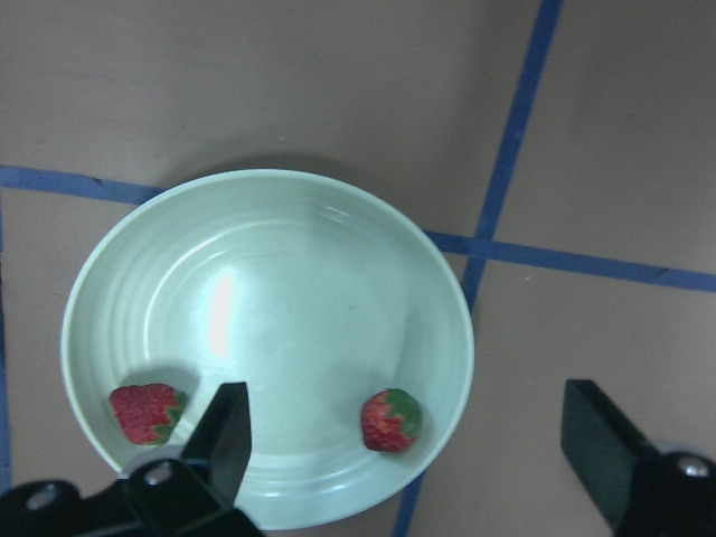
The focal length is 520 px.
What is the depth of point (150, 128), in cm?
23.9
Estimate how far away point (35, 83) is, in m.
0.231
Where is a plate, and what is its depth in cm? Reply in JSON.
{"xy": [284, 282], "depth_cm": 26.2}
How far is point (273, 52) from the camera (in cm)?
23.0
